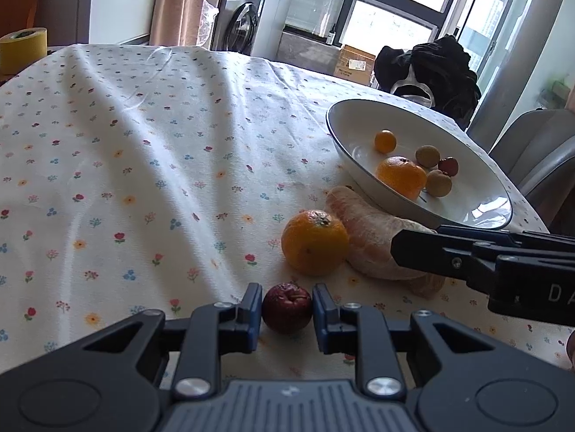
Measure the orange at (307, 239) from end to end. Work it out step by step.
Real size ~ 3.9 cm
Edges: (284, 229), (345, 257)
Size in the image = sqrt((345 - 284)**2 + (257 - 229)**2) = 67 px
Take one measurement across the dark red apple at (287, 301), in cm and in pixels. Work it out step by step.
Real size ~ 2.2 cm
Edges: (287, 283), (287, 334)
Size in the image = 334 - 283 = 51 px
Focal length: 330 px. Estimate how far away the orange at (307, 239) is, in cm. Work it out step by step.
Depth = focal length * real size / size in the image = 330 * 3.9 / 67 = 19.2 cm
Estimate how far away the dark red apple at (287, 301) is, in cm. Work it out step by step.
Depth = focal length * real size / size in the image = 330 * 2.2 / 51 = 14.2 cm
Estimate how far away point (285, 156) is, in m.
0.28
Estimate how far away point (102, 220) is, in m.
0.18
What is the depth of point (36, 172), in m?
0.19
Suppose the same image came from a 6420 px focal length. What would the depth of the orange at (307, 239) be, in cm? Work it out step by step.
Depth = focal length * real size / size in the image = 6420 * 3.9 / 67 = 373.7 cm
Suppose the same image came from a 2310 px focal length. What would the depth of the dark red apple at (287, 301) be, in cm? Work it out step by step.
Depth = focal length * real size / size in the image = 2310 * 2.2 / 51 = 99.6 cm
